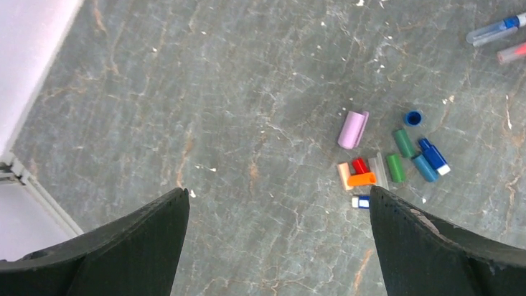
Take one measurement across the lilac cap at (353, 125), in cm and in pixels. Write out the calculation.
Physical size ≈ 3.9 cm
Opposite edges: (346, 148), (358, 113)
Size in the image = √((358 − 346)² + (148 − 113)²) = 37 px
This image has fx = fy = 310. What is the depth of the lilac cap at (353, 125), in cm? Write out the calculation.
Depth = focal length × physical size ÷ size in the image = 310 × 3.9 ÷ 37 = 32.7 cm
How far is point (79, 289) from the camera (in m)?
0.068
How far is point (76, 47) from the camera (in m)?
0.468
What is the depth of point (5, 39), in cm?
44.1
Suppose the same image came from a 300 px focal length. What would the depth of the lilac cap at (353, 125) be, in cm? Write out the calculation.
Depth = focal length × physical size ÷ size in the image = 300 × 3.9 ÷ 37 = 31.6 cm
